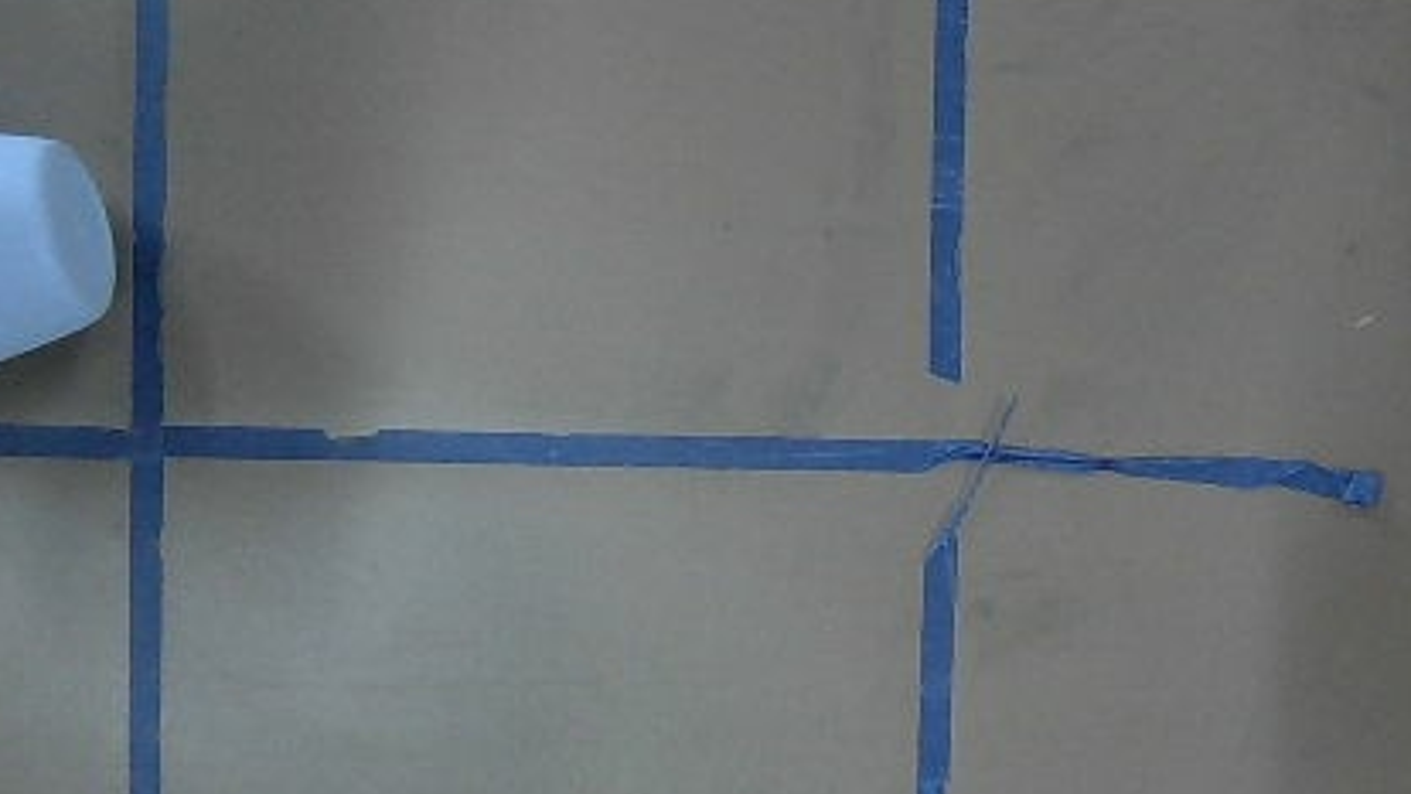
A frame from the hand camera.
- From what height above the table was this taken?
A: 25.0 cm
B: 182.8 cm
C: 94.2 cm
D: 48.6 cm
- D: 48.6 cm
